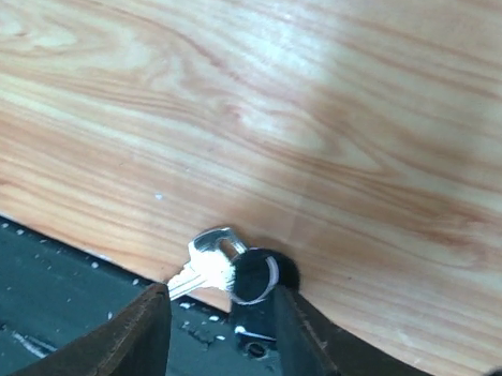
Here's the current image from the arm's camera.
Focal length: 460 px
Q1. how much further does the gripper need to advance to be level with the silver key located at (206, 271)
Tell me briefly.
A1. Looks like 0.4 inches.

